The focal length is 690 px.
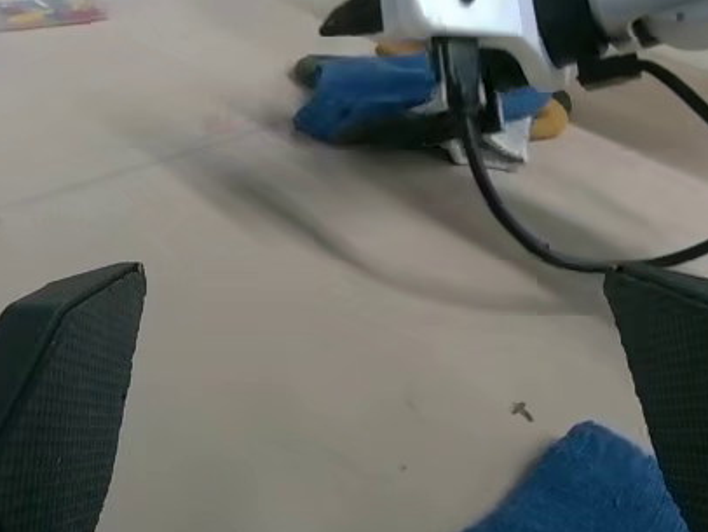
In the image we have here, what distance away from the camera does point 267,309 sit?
0.26 m

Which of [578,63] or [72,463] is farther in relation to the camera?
[578,63]

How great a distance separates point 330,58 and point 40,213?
0.25 meters

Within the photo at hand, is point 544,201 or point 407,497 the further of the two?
point 544,201

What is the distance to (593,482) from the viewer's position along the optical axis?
8.06 inches

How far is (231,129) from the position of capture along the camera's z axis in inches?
14.89

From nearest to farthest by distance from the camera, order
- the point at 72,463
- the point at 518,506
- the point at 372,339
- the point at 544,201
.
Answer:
the point at 72,463, the point at 518,506, the point at 372,339, the point at 544,201

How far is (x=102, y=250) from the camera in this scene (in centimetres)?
27.1

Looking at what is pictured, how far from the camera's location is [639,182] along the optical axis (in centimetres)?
40.1

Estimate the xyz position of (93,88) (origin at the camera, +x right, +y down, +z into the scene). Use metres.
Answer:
(-0.157, -0.107, 0.401)

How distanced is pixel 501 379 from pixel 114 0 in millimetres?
468

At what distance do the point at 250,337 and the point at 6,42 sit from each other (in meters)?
0.33

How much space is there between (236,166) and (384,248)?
0.10m

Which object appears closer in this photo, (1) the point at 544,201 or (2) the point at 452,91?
(2) the point at 452,91

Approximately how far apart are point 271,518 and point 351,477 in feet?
0.09

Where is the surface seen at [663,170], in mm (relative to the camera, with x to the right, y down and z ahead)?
(187, -58, 420)

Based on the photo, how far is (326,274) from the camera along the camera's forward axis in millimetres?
280

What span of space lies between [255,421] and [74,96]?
26.4 centimetres

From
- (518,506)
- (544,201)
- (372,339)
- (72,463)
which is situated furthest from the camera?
(544,201)

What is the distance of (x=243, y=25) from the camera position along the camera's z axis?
538 mm

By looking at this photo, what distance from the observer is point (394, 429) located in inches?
8.58

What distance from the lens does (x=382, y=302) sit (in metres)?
0.27

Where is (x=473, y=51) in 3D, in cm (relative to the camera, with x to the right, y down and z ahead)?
(4.7, -8.3, 26.6)
